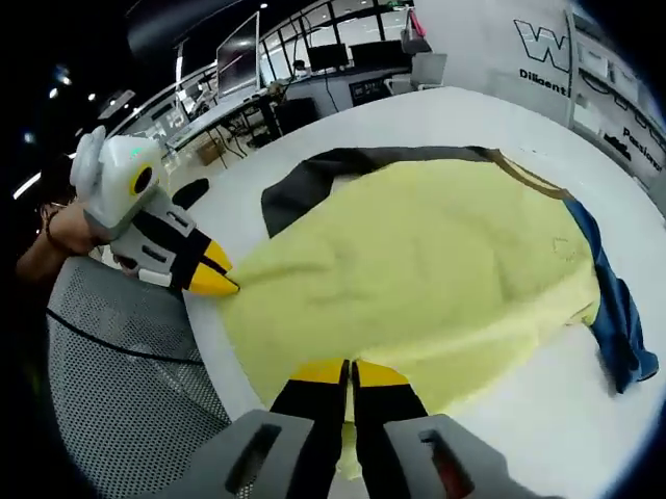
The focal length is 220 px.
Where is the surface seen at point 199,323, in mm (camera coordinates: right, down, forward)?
(-146, 63, 177)

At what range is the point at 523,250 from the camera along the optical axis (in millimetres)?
157

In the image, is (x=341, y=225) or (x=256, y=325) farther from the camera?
(x=341, y=225)

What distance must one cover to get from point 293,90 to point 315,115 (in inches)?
18.95

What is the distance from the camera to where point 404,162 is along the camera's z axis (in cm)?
25.3

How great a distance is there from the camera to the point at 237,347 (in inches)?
6.10

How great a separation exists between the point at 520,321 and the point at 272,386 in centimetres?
19.0

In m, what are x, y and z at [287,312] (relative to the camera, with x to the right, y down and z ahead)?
(-0.046, 0.041, 0.167)

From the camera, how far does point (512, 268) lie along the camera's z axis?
15.0 centimetres

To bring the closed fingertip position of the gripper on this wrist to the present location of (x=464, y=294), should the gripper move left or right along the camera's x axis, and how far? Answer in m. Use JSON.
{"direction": "right", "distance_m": 0.078}

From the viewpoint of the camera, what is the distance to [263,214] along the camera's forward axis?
0.807 feet

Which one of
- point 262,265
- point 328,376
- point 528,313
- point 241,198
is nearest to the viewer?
point 328,376

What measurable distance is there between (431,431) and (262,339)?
0.469 feet

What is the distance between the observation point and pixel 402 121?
392 mm

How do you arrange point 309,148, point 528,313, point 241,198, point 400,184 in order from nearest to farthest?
point 528,313
point 400,184
point 241,198
point 309,148

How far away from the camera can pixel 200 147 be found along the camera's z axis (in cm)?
270.6

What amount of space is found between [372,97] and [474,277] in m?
2.24

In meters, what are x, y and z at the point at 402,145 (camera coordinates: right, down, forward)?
(0.092, -0.189, 0.316)

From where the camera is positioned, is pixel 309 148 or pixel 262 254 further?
pixel 309 148

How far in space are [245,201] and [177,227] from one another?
5.83 inches

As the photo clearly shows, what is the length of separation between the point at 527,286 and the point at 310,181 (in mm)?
252

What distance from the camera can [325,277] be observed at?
0.18 m

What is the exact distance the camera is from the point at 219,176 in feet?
1.29

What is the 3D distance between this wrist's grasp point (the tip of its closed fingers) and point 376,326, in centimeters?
2.4

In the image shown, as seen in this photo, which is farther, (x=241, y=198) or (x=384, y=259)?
(x=241, y=198)

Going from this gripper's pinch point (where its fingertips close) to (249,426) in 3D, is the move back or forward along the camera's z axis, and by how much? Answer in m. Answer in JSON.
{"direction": "back", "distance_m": 0.082}

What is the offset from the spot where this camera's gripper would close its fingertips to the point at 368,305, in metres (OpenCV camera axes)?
(0.006, -0.022, 0.031)
